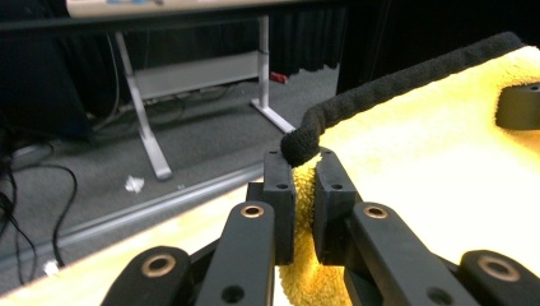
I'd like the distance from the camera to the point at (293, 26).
209.5 cm
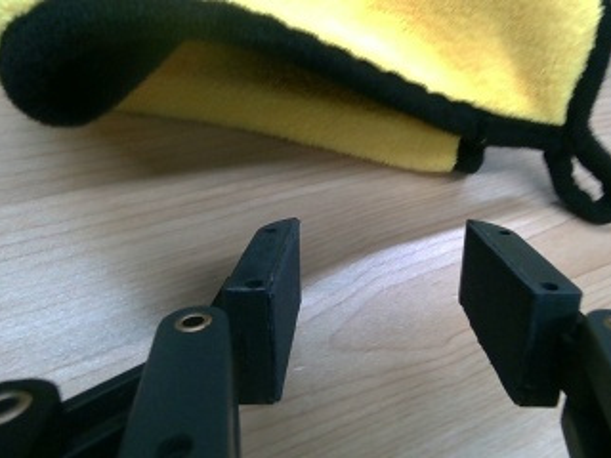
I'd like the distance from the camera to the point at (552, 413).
11.6 cm
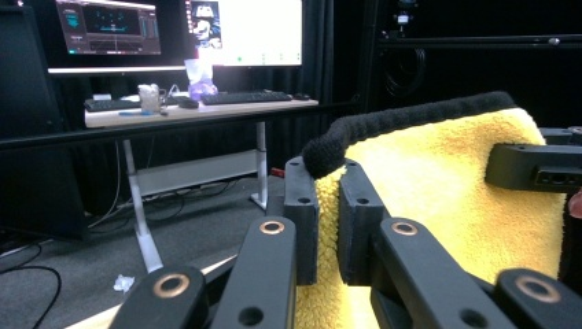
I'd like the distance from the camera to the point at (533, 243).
15.7 cm
